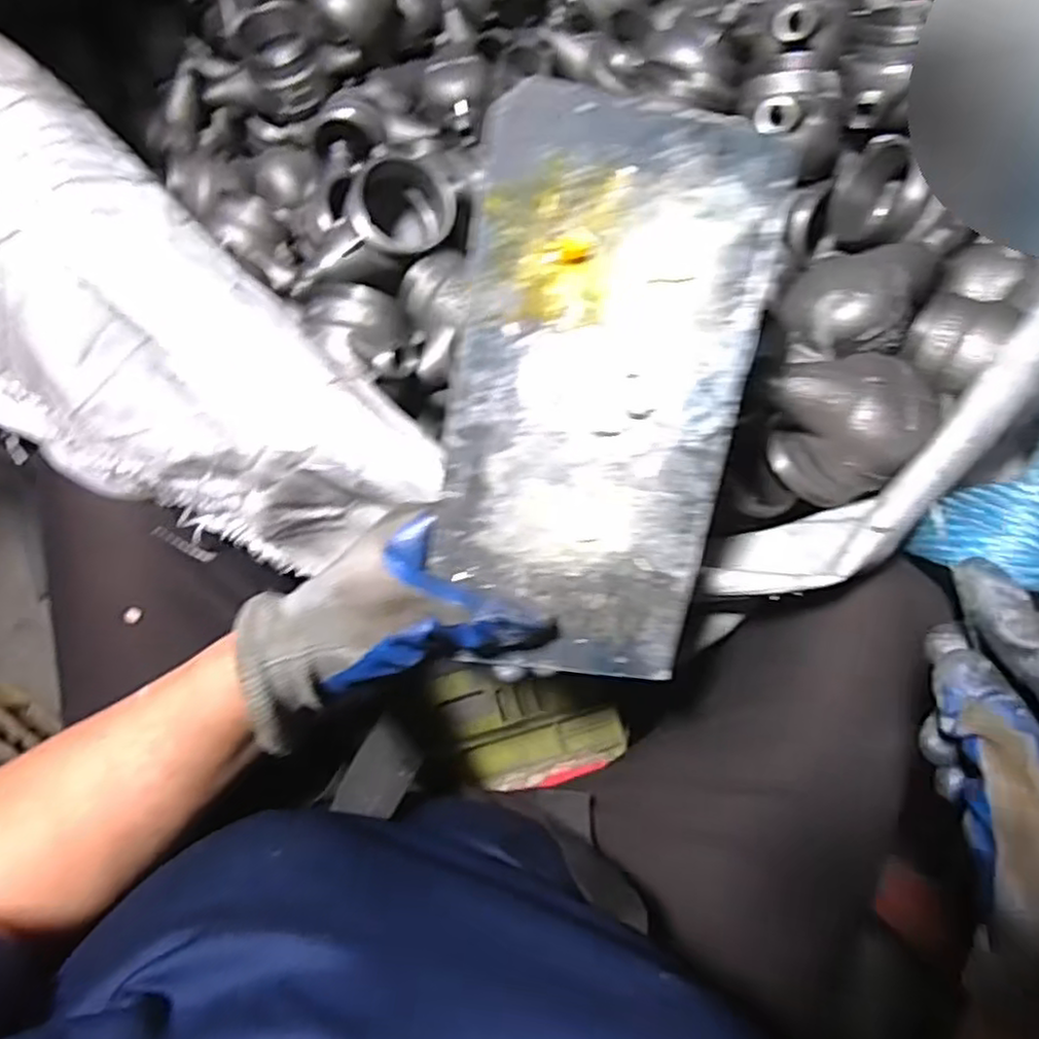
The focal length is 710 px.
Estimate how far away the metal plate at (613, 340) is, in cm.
29.7
